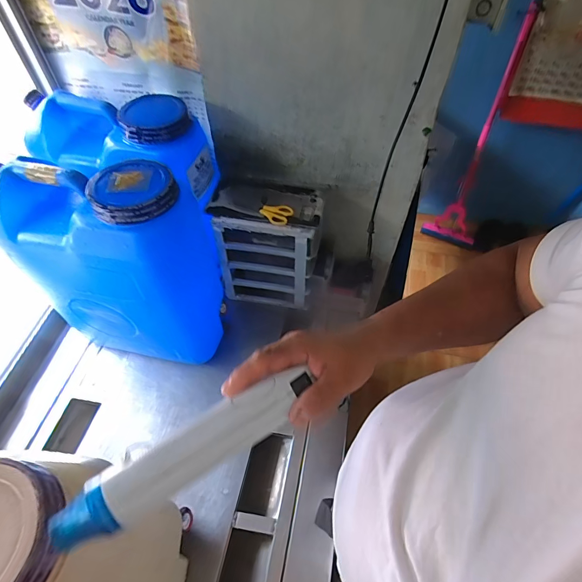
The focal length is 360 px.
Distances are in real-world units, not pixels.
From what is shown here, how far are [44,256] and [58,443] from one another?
42.3 cm

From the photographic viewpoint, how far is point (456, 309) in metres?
0.370

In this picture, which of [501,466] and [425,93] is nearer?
[501,466]

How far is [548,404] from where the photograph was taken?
21.1cm

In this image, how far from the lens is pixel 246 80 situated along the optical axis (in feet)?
2.215

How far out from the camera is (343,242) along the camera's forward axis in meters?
0.918

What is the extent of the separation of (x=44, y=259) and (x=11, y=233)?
2.28 inches

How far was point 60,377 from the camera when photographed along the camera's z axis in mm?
987

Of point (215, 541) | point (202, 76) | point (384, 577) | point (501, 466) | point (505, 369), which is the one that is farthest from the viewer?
point (202, 76)

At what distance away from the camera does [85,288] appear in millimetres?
637

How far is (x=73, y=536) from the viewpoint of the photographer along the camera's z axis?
253mm

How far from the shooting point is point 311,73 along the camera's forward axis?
0.626 m

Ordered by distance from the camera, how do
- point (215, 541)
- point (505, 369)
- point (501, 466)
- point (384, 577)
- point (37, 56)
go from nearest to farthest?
point (501, 466) → point (505, 369) → point (384, 577) → point (215, 541) → point (37, 56)

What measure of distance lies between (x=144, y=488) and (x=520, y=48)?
208.2 cm

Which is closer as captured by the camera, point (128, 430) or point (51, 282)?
point (51, 282)

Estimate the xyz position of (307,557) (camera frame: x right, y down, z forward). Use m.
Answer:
(0.037, 0.576, 0.758)

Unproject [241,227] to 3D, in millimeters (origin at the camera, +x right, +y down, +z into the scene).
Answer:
(-98, -130, 754)

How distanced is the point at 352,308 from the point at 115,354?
581mm

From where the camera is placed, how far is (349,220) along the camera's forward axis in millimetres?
876

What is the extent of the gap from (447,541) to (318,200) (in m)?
0.668

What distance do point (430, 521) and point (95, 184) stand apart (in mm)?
590

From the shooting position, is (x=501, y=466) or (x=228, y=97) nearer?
(x=501, y=466)

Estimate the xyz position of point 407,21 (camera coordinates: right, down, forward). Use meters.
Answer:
(0.181, -0.412, 0.558)
